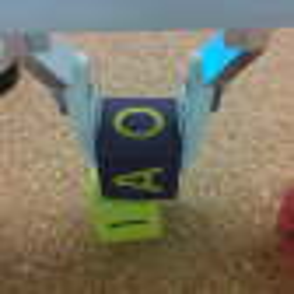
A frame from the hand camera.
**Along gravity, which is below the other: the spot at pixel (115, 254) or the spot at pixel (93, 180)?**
spot at pixel (115, 254)

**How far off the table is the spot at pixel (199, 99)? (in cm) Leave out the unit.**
8.0

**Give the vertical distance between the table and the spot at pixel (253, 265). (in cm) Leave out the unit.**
0.0

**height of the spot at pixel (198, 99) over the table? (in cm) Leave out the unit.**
8.0

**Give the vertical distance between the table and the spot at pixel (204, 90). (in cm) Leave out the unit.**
8.5

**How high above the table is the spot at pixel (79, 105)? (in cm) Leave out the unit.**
8.0

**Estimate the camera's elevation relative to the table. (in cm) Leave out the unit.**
18.4

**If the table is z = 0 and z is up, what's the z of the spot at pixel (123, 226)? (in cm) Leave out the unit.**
1.5

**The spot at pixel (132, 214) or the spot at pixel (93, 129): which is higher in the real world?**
spot at pixel (93, 129)

